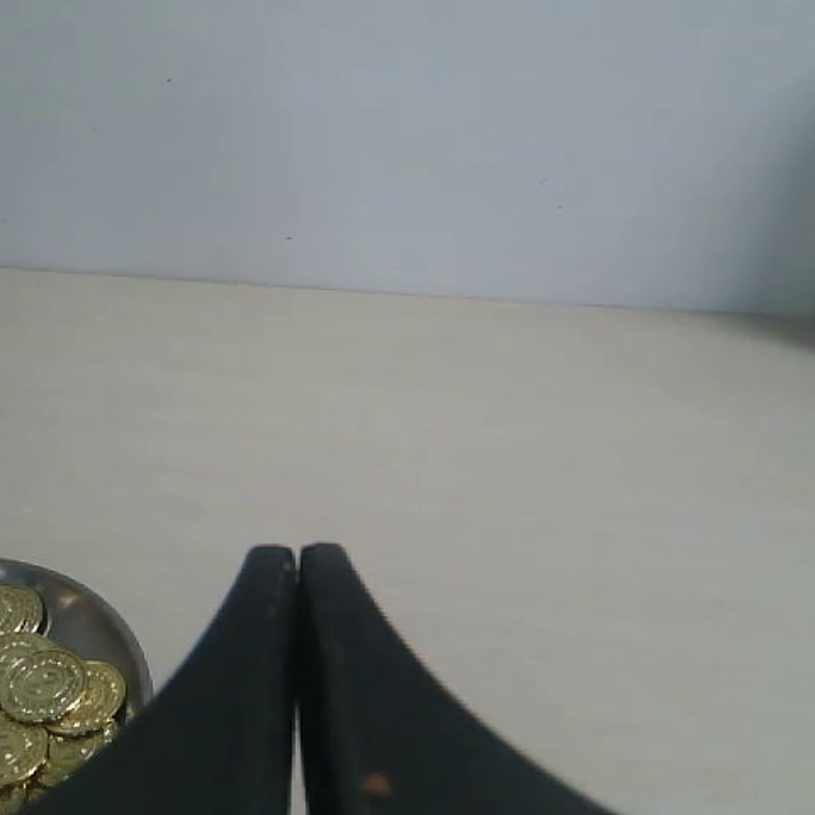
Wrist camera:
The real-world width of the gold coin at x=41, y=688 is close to 0.031m.
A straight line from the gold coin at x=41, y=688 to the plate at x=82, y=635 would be 0.033m long.
